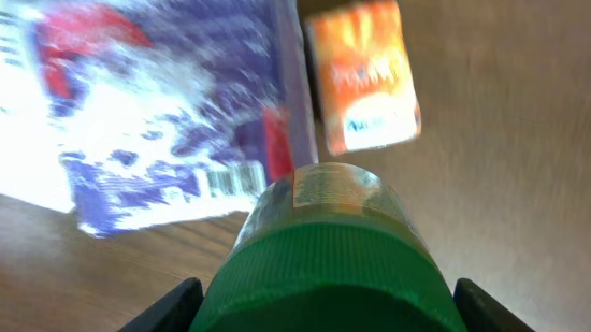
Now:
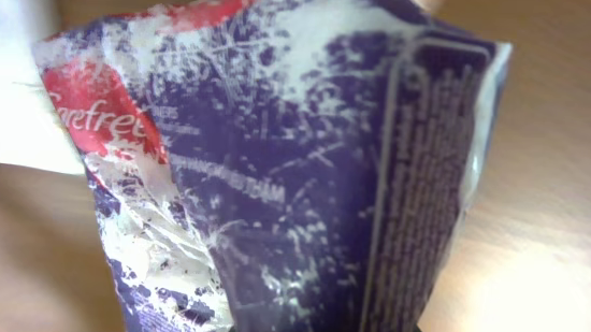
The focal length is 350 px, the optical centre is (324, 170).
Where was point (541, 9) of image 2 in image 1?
[526, 157]
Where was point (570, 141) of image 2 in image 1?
[536, 257]
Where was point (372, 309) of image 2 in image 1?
moved
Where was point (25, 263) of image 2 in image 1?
out of view
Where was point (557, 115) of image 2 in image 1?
[529, 235]
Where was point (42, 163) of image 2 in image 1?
[46, 196]
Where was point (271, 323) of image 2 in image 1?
moved
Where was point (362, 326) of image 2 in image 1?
moved
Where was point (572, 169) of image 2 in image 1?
[536, 279]
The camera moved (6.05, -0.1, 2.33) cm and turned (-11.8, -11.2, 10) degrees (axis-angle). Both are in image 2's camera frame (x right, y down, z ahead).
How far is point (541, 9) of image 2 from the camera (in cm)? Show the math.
In image 1: (526, 157)
Lens distortion: small
Without the rotation = (526, 157) rotated by (11.8, 11.2, -10) degrees = (629, 26)
Parallax in x = 629 - 541 = 88 px
Pixels from centre = 629 - 324 = 305 px
Depth = (focal length × move right - pixels from centre × move ahead) / parallax = (350 × 6.05 - 305 × 2.33) / 88 = (2117.5 - 710.65) / 88 = 1406.85 / 88 = 16.0 cm
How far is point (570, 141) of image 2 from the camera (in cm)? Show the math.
In image 1: (536, 257)
Lens distortion: small
Without the rotation = (536, 257) rotated by (11.8, 11.2, -10) degrees = (645, 142)
Parallax in x = 645 - 570 = 75 px
Pixels from centre = 645 - 324 = 321 px
Depth = (focal length × move right - pixels from centre × move ahead) / parallax = (350 × 6.05 - 321 × 2.33) / 75 = (2117.5 - 747.93) / 75 = 1369.57 / 75 = 18.3 cm
